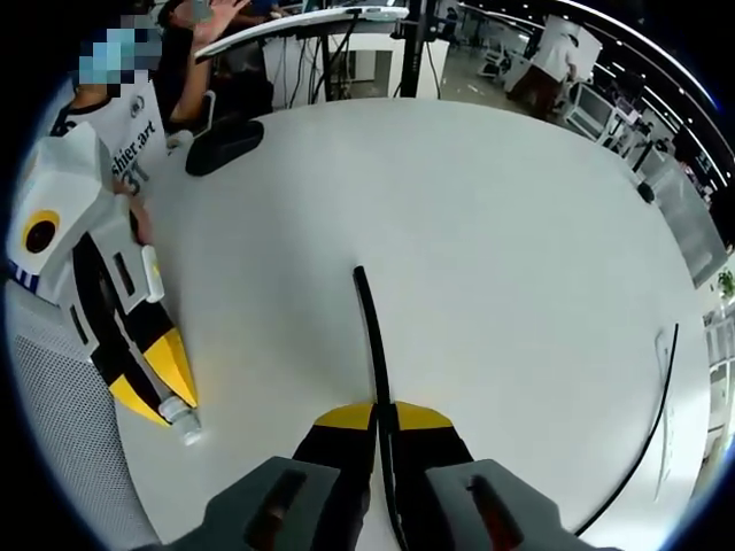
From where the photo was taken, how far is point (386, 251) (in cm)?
16.5

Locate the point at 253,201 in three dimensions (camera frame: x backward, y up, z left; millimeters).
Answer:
(-180, 73, 105)

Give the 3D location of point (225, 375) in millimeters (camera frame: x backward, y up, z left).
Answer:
(-123, -56, 94)

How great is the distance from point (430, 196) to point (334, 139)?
0.407 ft

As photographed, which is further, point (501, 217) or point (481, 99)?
point (481, 99)

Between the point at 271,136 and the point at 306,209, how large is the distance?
142 mm

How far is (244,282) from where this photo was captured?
0.149 meters

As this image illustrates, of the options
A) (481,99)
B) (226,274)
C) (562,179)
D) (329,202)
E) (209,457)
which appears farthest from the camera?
(481,99)

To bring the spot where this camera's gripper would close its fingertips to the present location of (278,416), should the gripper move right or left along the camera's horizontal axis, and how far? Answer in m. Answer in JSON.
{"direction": "left", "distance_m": 0.060}

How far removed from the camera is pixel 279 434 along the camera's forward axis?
11.2 centimetres

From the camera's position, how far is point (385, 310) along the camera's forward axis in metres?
0.148

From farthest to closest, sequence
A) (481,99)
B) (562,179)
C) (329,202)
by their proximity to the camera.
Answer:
(481,99), (562,179), (329,202)

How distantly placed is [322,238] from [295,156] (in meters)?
0.110

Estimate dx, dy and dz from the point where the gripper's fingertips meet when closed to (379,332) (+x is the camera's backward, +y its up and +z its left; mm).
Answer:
(-14, 35, 2)

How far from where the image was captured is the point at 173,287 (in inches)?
5.64

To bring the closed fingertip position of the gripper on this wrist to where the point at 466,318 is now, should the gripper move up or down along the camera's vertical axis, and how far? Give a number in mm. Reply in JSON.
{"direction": "up", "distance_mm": 41}

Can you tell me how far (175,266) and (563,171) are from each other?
1.560 feet

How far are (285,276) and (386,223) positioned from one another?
8.2 centimetres

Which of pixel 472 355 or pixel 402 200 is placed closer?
pixel 472 355

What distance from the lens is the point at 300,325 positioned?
14.0 cm

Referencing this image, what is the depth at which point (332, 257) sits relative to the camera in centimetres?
16.1

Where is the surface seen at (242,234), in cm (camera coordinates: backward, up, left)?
(-16.5, 4.0, 10.3)

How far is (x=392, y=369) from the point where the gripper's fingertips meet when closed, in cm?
1.7

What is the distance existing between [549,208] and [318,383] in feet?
0.886

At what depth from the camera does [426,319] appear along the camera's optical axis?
0.482 ft

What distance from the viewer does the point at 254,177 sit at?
193 millimetres
